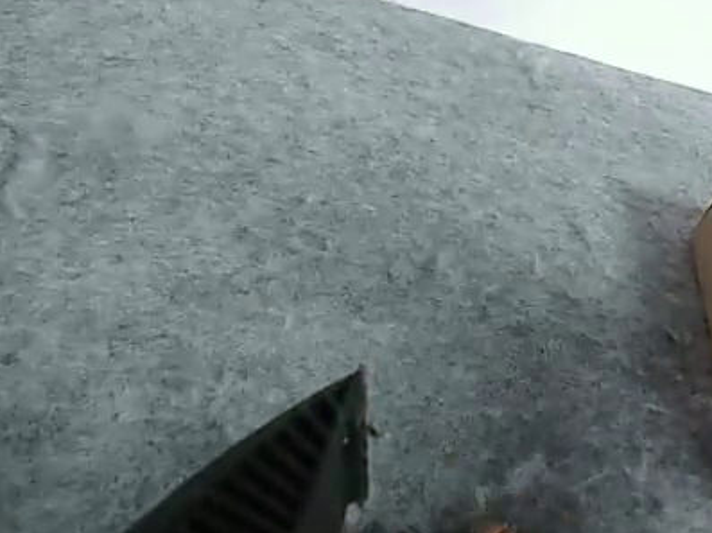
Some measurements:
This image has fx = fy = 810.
the point at <655, 169> depth (from camera): 0.386 metres
sensor-to-point at <526, 78> distance: 0.416 metres
depth of the point at <528, 510>: 0.231 metres
the point at <330, 259> depth estimate: 0.284 metres
the point at <228, 103> camera depth: 0.335 metres
the point at <74, 122>/the point at <140, 338> closer to camera: The point at <140, 338>
